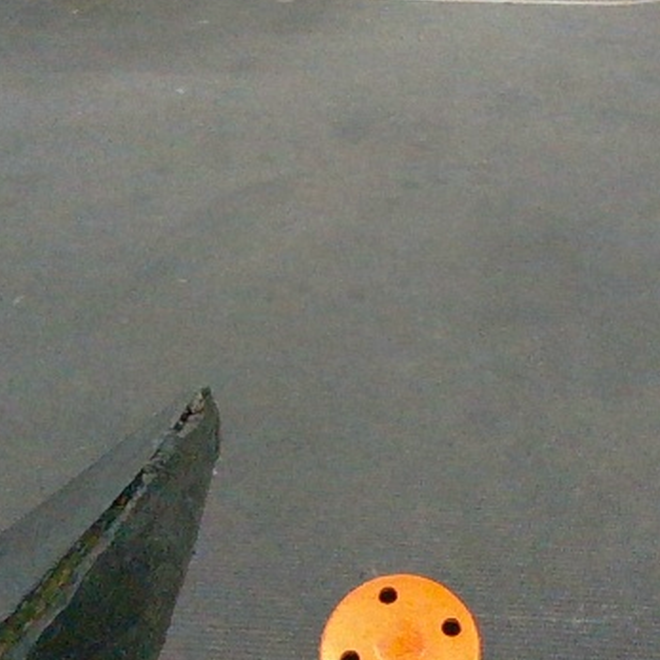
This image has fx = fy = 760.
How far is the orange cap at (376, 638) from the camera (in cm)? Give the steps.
Physical span ≈ 4.6 cm
Opposite edges: (320, 638), (480, 638)
Span in pixels = 480 - 320 = 160 px
Depth = focal length * physical span / span in pixels = 760 * 4.6 / 160 = 21.8 cm
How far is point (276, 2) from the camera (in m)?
1.233
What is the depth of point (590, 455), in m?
0.387
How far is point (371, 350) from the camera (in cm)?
45.9
